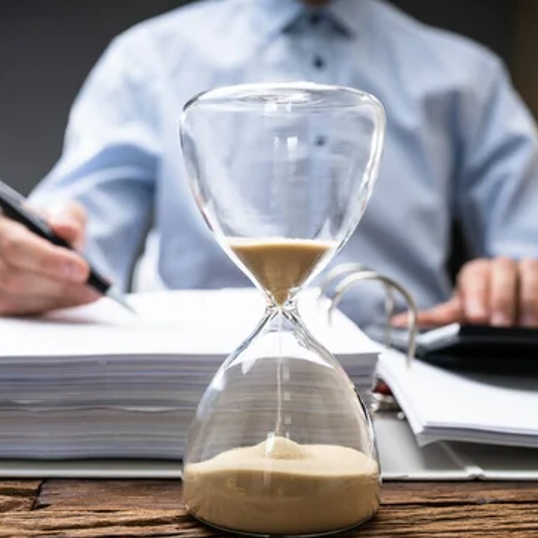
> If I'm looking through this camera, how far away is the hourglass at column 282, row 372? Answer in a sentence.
The depth is 503 mm.
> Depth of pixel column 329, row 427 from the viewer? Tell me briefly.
499 mm.
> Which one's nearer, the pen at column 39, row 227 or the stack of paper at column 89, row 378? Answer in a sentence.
The stack of paper is nearer.
